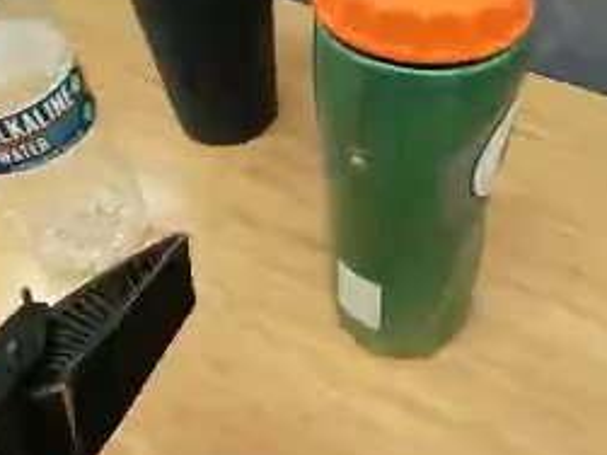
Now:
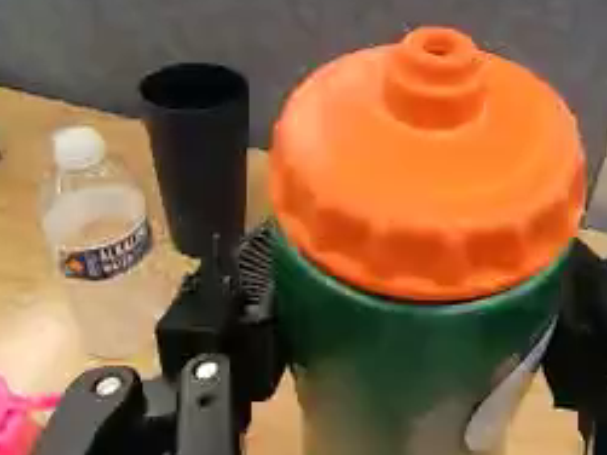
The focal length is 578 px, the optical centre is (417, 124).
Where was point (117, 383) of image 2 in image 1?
moved
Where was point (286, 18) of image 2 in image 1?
out of view
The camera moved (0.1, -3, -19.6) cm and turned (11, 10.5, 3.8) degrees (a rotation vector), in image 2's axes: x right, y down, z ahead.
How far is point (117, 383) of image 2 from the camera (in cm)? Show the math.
In image 1: it moved, so can't triangulate
Estimated depth ≈ 11.8 cm
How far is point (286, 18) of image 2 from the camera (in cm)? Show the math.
In image 1: out of view, so can't triangulate
Estimated depth ≈ 64.4 cm
